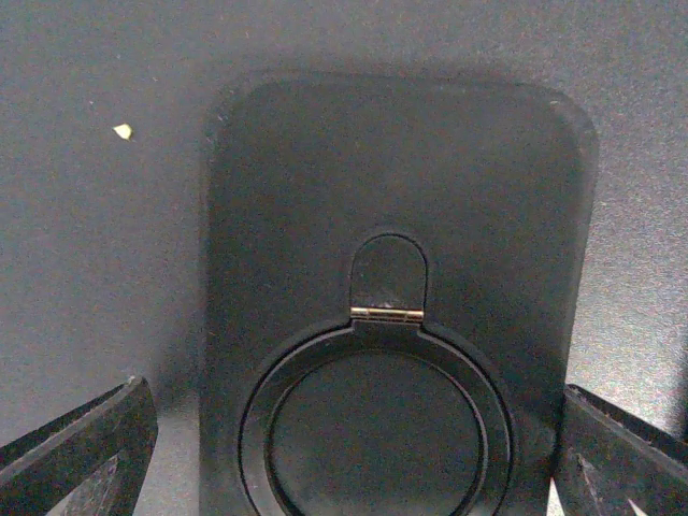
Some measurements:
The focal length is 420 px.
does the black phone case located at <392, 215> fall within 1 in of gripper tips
no
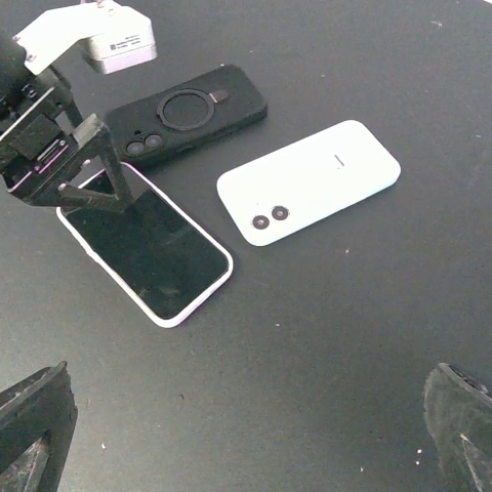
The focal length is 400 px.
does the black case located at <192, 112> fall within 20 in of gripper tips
yes
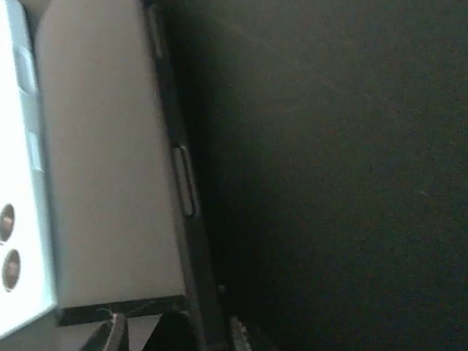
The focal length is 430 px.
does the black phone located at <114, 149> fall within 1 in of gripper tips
no
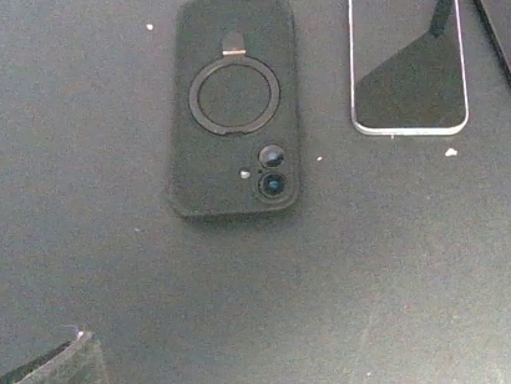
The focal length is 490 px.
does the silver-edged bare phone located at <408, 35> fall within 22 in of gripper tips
yes
